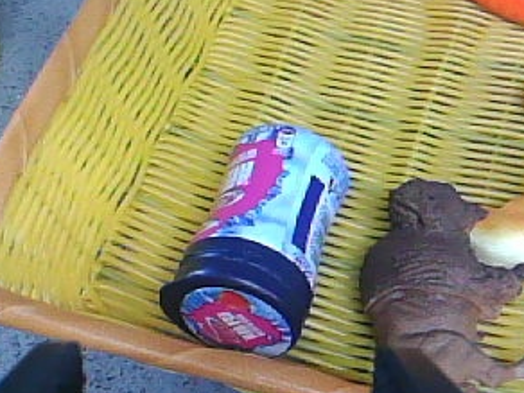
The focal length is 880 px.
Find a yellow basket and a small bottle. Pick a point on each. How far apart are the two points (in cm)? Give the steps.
Yellow basket: at (235, 13), depth ≈ 43.9 cm
Small bottle: at (239, 295), depth ≈ 28.6 cm
Offset across the image ≈ 12.3 cm
Depth offset = 43.9 - 28.6 = 15.3 cm
Total distance = √(offset across the image² + depth offset²) = √(12.3² + 15.3²) = 19.6 cm
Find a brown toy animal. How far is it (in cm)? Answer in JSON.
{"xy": [426, 288], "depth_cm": 31.3}
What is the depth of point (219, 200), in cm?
32.0
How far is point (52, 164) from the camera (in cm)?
31.0
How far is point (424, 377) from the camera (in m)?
0.101
